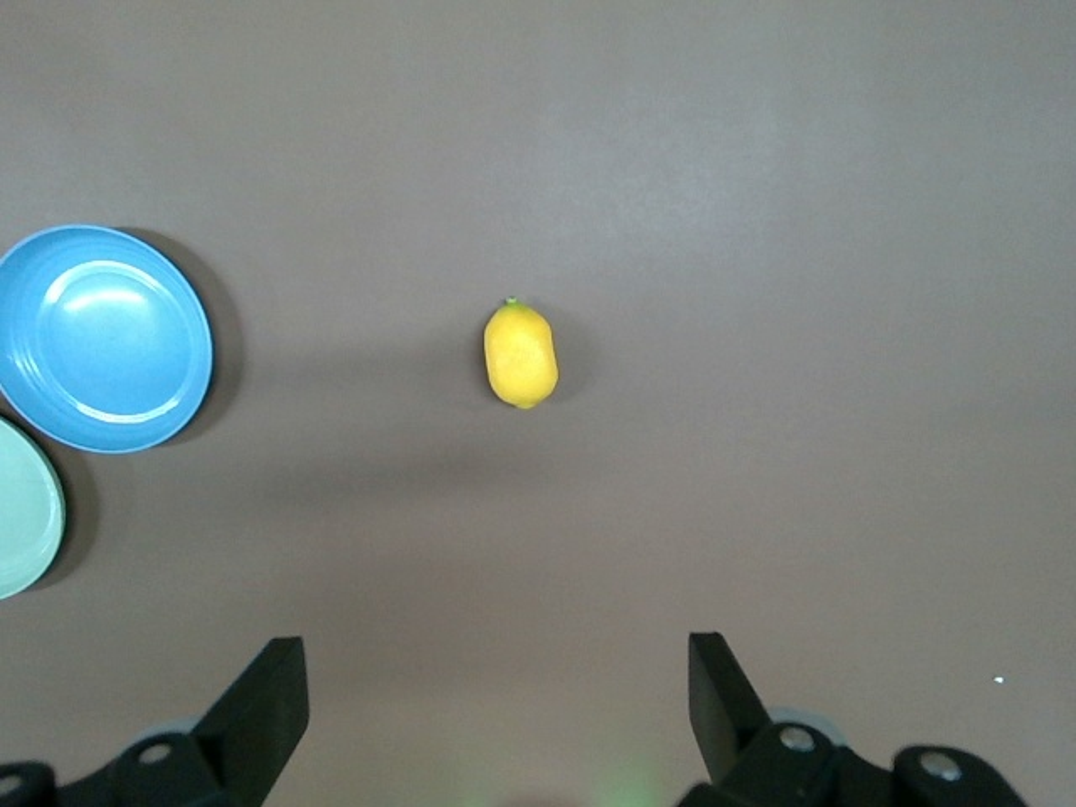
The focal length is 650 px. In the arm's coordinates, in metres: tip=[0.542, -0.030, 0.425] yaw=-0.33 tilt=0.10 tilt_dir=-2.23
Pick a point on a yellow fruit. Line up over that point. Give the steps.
Yellow fruit: at (522, 360)
Where the gripper would land: (538, 383)
Gap right in the picture ~ -0.013 m
Gap up in the picture ~ 0.019 m
Picture right, in the arm's axes = (cos(yaw), sin(yaw)) = (cos(-0.33), sin(-0.33)) = (0.946, -0.324)
Picture up, in the arm's axes = (-sin(yaw), cos(yaw)) = (0.324, 0.946)
Move = gap right * picture right + gap up * picture up = -0.013 * (0.946, -0.324) + 0.019 * (0.324, 0.946) = (-0.006, 0.022) m
Goal = tip + move = (0.542, -0.030) + (-0.006, 0.022) = (0.536, -0.008) m
Distance to move = sqrt((-0.006)**2 + 0.022**2) = 0.023 m
Lined up already (within 0.02 m)? 0.023 >= 0.02, so no
